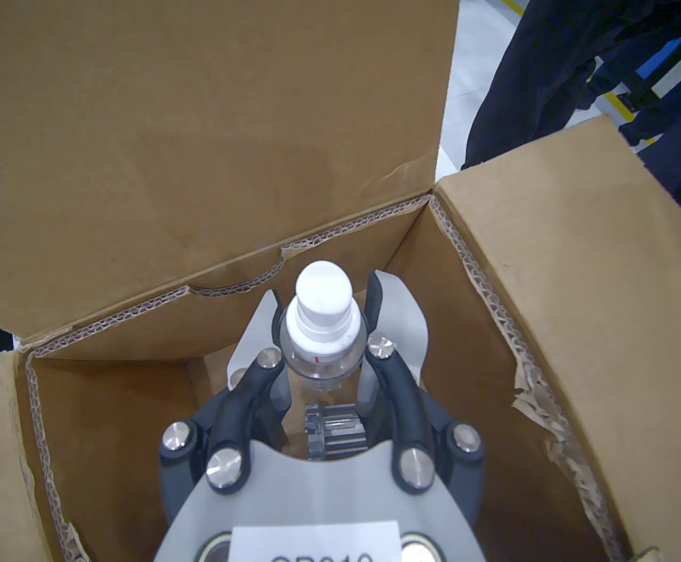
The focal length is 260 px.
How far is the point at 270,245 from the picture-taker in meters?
0.140

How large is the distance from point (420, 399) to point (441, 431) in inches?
0.41

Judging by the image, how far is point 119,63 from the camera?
0.201 ft

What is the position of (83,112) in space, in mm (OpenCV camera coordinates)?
(-71, -47, 66)

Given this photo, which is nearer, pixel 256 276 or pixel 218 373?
pixel 256 276

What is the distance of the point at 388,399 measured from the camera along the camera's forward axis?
0.244ft

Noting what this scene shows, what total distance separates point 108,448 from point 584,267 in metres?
0.286

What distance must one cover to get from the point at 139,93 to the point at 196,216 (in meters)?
0.047

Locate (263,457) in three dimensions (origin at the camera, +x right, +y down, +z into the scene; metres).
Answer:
(-0.017, 0.042, 0.059)

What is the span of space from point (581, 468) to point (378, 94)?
0.643 feet

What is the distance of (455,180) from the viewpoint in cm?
14.7

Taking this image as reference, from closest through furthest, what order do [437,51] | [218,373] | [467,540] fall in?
1. [467,540]
2. [437,51]
3. [218,373]

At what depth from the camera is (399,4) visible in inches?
2.96

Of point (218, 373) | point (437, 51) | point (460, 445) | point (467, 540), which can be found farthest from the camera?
point (218, 373)

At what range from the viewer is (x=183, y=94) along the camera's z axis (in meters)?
0.073

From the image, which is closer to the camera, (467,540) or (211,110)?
(467,540)

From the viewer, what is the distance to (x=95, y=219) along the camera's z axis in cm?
9.0

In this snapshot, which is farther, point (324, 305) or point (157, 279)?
point (157, 279)

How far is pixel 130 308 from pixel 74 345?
3.7 cm

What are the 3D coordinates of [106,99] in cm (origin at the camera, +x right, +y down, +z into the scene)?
(-6.4, -5.1, 6.6)

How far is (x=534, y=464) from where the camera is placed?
0.468ft

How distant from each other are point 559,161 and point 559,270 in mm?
72

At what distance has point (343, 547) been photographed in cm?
4.4
